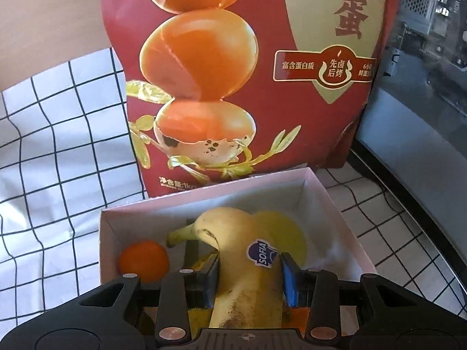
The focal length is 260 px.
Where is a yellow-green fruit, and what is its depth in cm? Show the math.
Position in the image: (290, 238)
Edge pixels: (261, 211), (306, 256)
Apparent size = √((306 − 261)² + (256 − 211)²) = 64 px
Actual size ≈ 5.4 cm
Depth = focal length × actual size ÷ apparent size = 260 × 5.4 ÷ 64 = 21.9 cm
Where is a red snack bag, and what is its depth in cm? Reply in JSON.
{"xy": [247, 73], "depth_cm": 17.4}
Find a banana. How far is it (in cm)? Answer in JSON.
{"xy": [243, 262], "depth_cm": 12.2}
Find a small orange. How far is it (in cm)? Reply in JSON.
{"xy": [143, 260], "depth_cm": 19.5}
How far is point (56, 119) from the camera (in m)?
0.221
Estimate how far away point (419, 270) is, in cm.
24.0
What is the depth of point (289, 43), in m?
0.164
